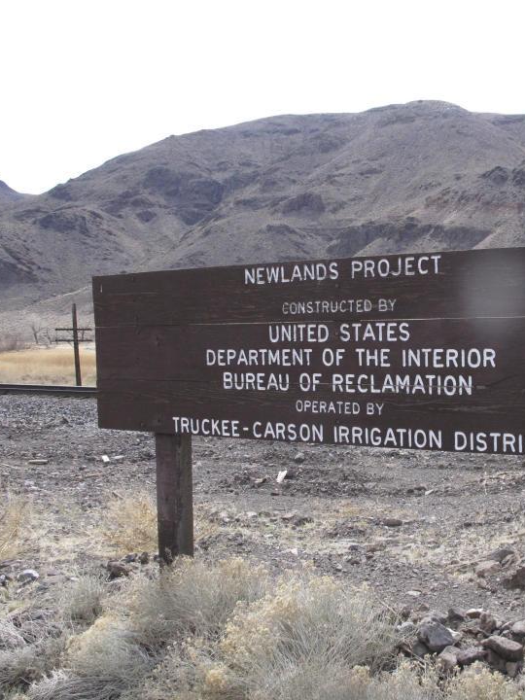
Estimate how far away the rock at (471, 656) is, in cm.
371.1
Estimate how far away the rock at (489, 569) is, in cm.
520.7
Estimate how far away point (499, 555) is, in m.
5.473
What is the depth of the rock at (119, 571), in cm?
536.7
